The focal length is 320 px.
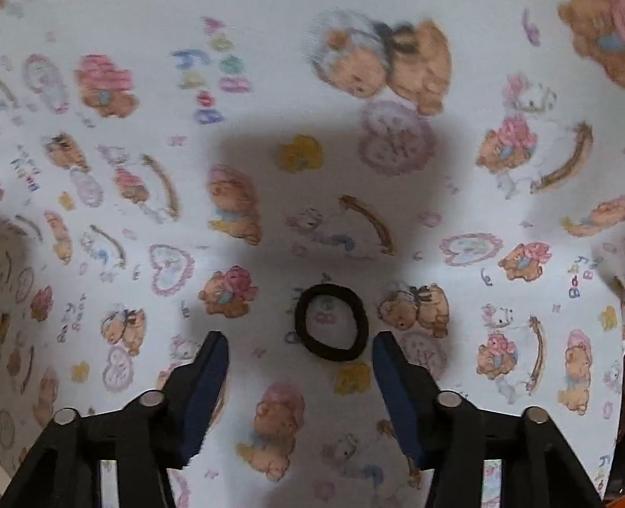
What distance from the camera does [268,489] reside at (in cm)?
11.6

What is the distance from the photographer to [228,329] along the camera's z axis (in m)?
0.156

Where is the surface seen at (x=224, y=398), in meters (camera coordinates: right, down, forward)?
(-0.043, 0.072, 0.139)

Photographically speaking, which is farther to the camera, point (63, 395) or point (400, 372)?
point (63, 395)

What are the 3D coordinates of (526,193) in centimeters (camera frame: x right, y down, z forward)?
(8.5, -2.4, 10.2)

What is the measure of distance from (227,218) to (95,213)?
0.097 m

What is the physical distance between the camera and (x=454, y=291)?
5.95 inches

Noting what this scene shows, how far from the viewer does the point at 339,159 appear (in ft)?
0.343

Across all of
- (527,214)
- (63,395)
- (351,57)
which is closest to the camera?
(351,57)

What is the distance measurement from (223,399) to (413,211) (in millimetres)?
124

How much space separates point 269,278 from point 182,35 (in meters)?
0.124

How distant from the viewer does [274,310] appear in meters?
0.158

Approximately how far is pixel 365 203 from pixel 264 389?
0.097m

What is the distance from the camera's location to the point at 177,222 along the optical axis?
0.496 feet

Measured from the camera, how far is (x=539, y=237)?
0.413ft

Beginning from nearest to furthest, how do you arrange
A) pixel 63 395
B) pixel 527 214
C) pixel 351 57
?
pixel 351 57 < pixel 527 214 < pixel 63 395

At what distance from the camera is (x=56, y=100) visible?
0.094 meters

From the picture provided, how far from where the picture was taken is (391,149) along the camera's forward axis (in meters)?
0.097

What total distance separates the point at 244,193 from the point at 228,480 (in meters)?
0.136

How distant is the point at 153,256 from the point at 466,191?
0.175 m

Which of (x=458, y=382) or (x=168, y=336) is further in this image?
(x=168, y=336)

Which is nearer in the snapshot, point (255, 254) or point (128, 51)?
point (128, 51)

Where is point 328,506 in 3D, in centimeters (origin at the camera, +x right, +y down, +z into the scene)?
(0.8, 11.6, 11.0)
